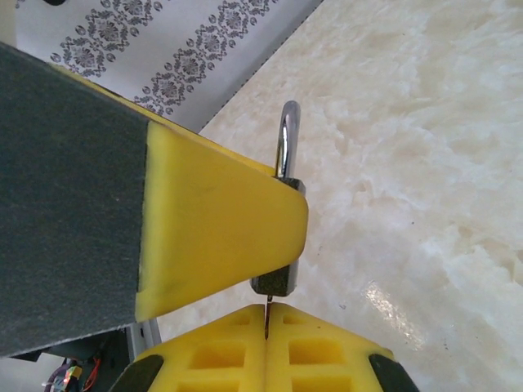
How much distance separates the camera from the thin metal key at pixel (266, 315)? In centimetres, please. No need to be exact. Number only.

8

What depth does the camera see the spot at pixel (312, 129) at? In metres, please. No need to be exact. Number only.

0.39

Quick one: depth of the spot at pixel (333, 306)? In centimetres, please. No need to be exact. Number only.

25

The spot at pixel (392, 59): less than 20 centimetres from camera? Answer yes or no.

no

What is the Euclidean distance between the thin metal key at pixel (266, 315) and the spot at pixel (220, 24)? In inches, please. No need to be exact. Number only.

25

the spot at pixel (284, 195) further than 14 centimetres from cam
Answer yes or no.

no

